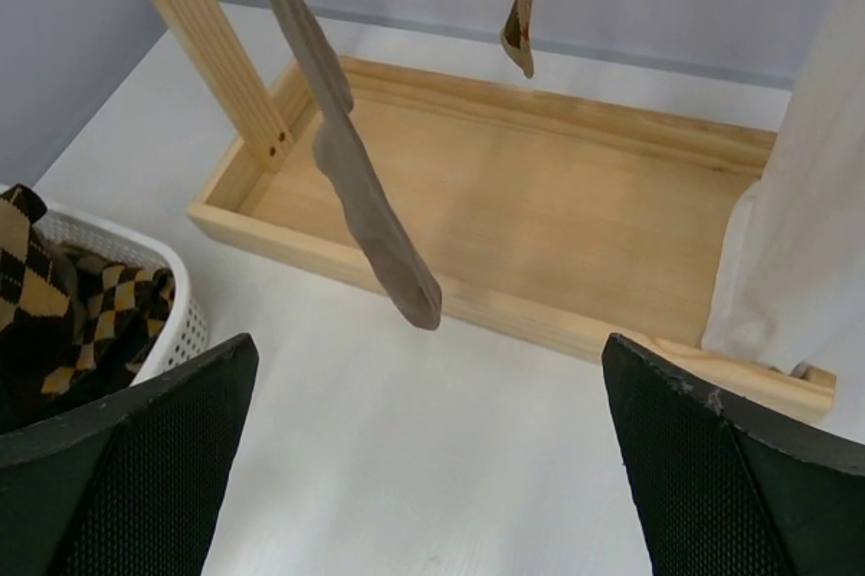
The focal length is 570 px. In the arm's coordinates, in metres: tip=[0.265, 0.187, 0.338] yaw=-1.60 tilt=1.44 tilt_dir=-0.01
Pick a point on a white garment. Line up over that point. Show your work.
White garment: at (811, 257)
Spot straight below the gripper: (502, 523)
Offset right in the image ≈ 0.205 m
Offset up in the image ≈ 0.126 m
Image right, in the arm's axes = (cos(yaw), sin(yaw)) = (cos(-1.60), sin(-1.60)) = (-0.029, -1.000)
Image up, in the arm's axes = (-sin(yaw), cos(yaw)) = (1.000, -0.029)
Move = offset right × image right + offset up × image up = 0.205 × (-0.029, -1.000) + 0.126 × (1.000, -0.029) = (0.120, -0.209) m
Target = tip + move = (0.265, 0.187) + (0.120, -0.209) = (0.385, -0.022) m
Length of the move = √(0.120² + (-0.209)²) = 0.241 m
Already lined up (within 0.02 m)? 0.241 ≥ 0.02, so no
